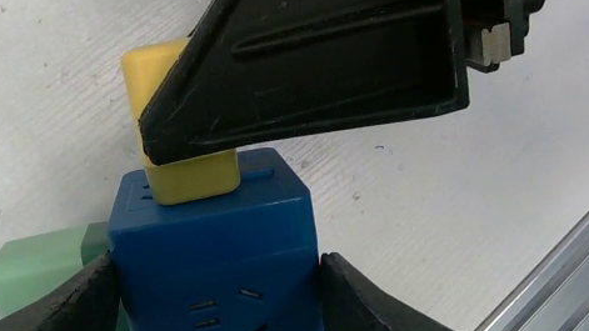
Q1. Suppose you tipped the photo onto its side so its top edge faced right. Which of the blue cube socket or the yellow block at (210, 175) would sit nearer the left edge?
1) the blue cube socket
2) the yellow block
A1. 1

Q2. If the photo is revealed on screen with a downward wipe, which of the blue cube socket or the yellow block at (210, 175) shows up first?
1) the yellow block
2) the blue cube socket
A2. 1

